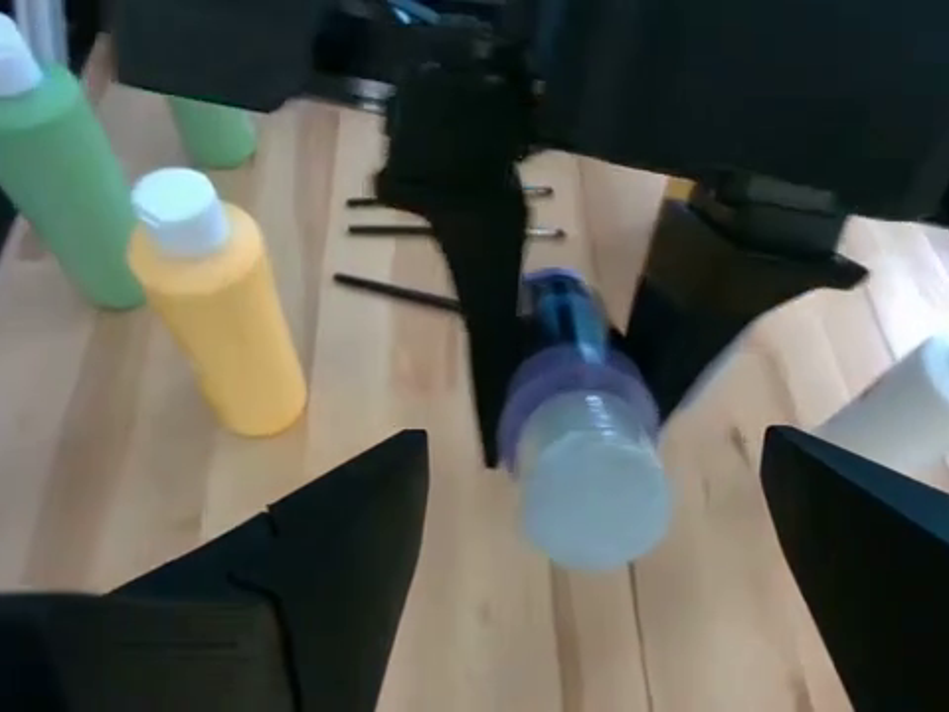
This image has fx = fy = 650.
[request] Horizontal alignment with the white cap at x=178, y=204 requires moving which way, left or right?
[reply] left
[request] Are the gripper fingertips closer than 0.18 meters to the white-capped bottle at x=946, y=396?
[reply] no
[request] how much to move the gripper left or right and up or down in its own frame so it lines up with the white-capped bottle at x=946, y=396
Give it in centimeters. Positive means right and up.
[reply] 16, -6
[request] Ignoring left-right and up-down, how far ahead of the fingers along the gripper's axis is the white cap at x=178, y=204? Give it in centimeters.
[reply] 14
